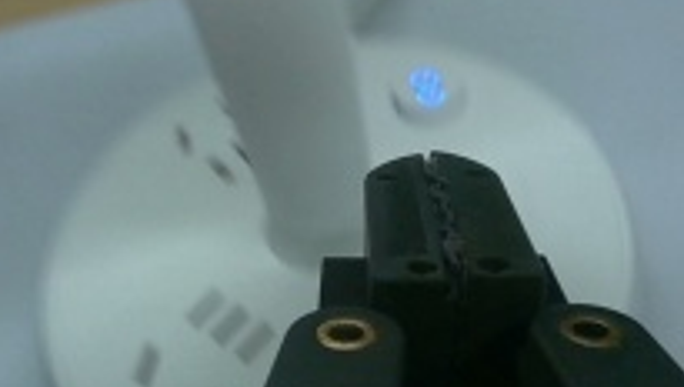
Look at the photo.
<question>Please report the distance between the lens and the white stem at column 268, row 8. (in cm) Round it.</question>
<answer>10 cm</answer>
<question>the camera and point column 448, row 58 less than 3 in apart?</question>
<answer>No</answer>
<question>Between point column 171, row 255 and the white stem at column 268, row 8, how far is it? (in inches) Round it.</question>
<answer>3 in</answer>
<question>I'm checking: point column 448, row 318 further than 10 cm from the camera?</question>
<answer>No</answer>
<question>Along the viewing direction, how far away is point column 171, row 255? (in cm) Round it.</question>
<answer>15 cm</answer>
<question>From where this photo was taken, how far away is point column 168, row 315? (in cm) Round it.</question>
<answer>14 cm</answer>
